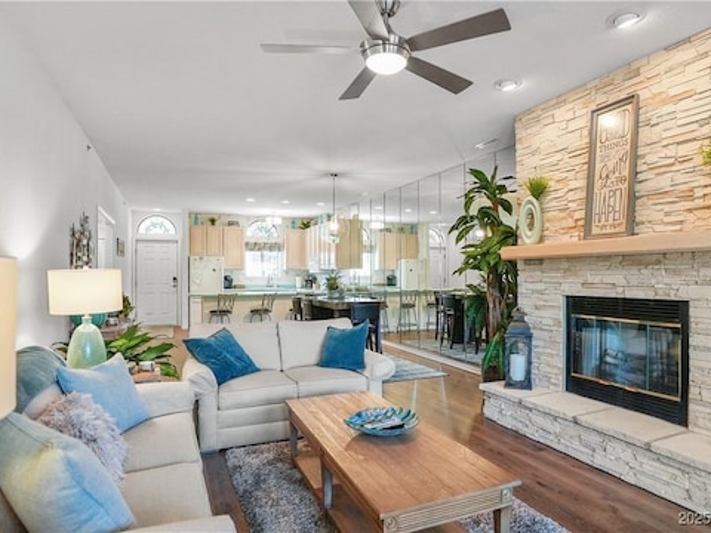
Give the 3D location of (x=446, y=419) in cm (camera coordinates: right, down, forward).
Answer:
(80, 134, 396)

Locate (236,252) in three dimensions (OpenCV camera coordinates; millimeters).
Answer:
(-2769, -330, 10944)

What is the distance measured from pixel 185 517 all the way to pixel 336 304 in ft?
16.6

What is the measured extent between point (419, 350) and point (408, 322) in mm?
876

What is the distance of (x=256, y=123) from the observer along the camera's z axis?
4.43 metres

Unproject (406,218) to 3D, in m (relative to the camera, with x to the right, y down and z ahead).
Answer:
(0.91, -0.84, 8.01)

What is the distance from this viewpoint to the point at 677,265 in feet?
9.16

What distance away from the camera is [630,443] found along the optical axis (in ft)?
8.73

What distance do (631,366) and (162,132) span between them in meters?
4.69

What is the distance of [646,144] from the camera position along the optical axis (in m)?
3.03

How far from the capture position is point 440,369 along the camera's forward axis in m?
5.97

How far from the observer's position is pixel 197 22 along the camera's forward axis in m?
2.63

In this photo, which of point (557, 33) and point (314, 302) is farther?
point (314, 302)

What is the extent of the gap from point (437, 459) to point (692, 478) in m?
1.48

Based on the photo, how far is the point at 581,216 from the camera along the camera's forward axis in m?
3.53

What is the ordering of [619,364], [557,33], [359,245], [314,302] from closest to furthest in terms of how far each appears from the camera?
[557,33]
[619,364]
[314,302]
[359,245]

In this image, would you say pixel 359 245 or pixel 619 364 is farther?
pixel 359 245

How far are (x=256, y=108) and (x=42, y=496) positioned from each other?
11.2 feet

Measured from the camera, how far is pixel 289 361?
13.2ft

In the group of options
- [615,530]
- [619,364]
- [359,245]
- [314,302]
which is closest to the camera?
[615,530]

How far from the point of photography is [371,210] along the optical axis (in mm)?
8973

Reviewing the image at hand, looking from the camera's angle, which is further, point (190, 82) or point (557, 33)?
point (190, 82)

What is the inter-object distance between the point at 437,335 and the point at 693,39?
17.7ft
